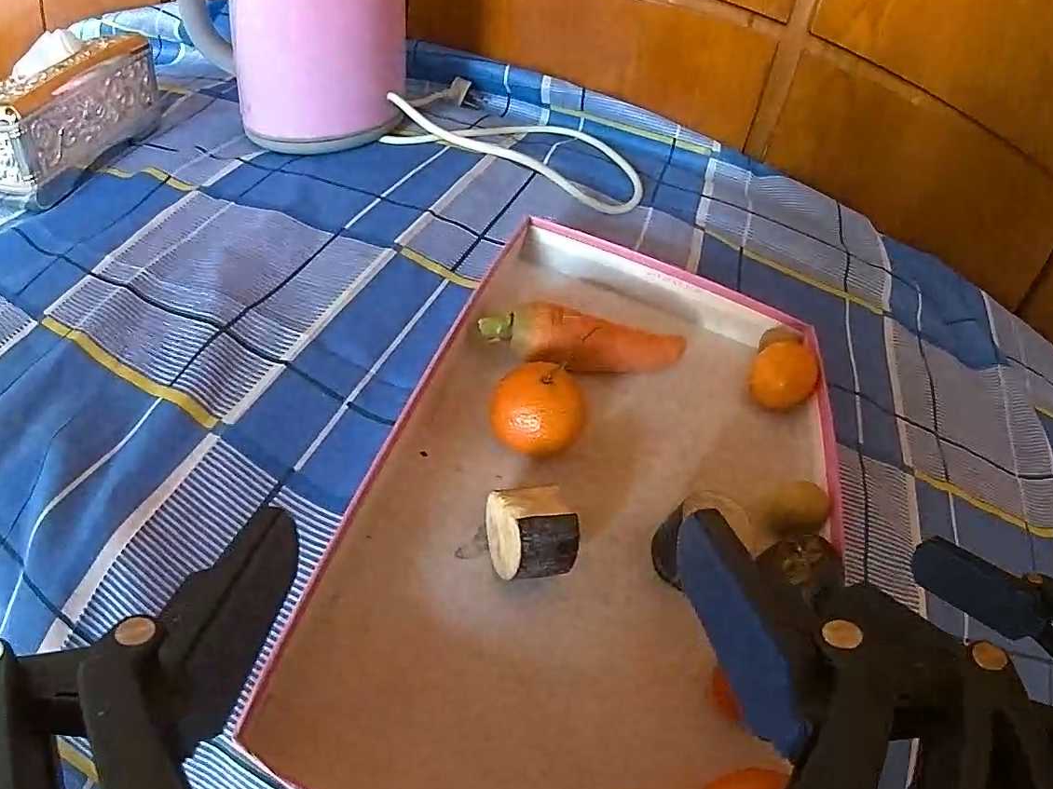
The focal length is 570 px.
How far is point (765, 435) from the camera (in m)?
0.268
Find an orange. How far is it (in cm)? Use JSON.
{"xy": [535, 403], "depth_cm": 22.2}
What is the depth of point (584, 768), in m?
0.151
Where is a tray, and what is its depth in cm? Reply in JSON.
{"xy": [540, 727], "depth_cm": 16.0}
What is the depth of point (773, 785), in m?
0.122
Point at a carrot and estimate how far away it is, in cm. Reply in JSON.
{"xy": [545, 332], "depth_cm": 25.6}
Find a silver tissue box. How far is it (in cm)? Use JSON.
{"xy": [33, 134], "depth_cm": 30.8}
